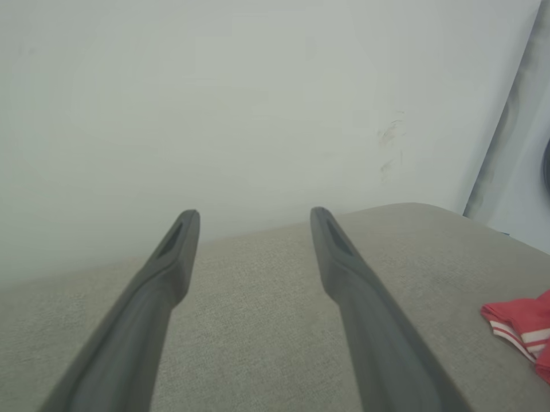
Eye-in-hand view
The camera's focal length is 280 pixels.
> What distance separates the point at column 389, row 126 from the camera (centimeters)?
about 71 centimeters
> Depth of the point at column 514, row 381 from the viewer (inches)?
about 9 inches
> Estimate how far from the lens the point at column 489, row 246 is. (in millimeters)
about 446 millimeters
